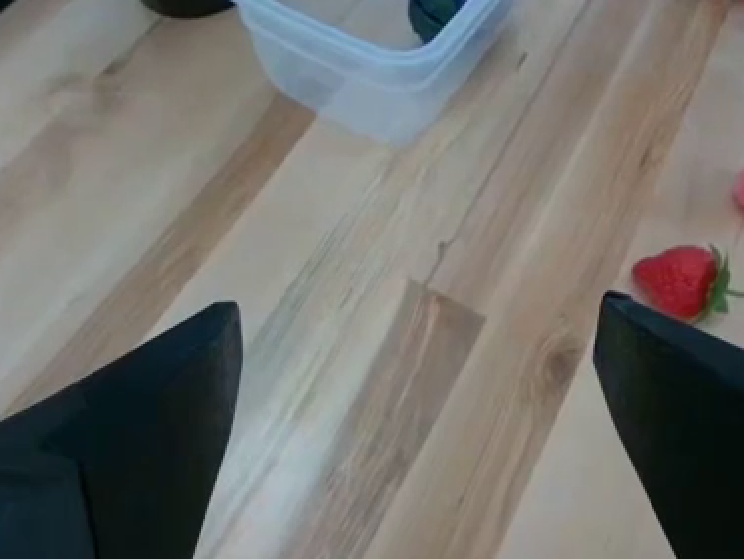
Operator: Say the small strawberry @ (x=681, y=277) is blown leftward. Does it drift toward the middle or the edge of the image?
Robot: the middle
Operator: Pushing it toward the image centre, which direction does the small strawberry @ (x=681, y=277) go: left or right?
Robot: left
